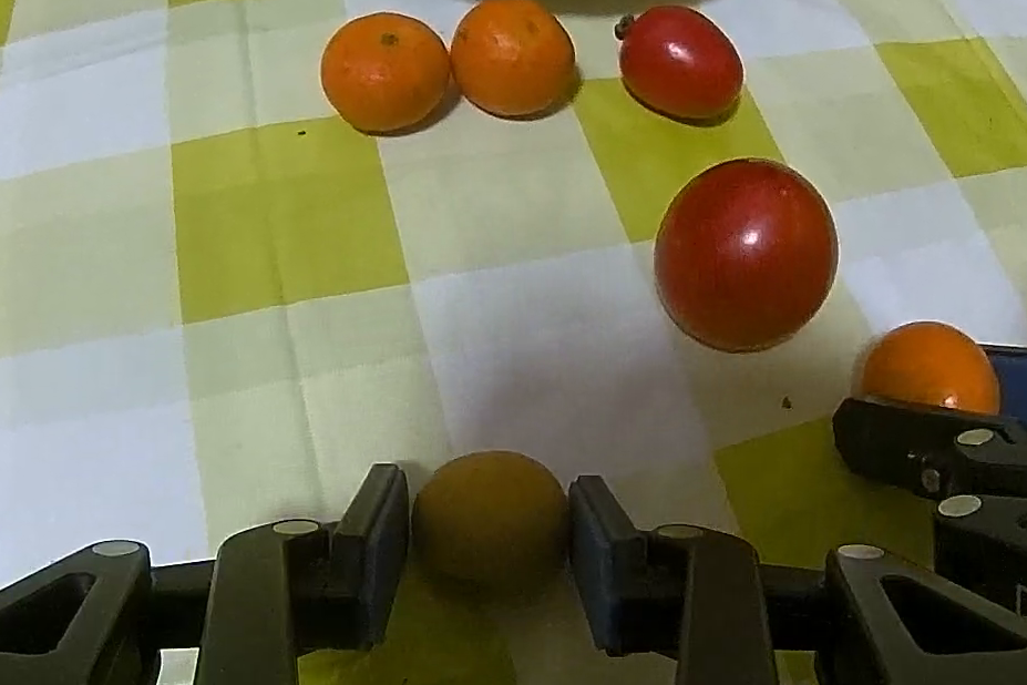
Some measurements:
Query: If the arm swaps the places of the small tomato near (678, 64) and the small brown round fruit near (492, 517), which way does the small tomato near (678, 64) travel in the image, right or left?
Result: left
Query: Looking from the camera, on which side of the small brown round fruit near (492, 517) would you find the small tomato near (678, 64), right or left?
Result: right
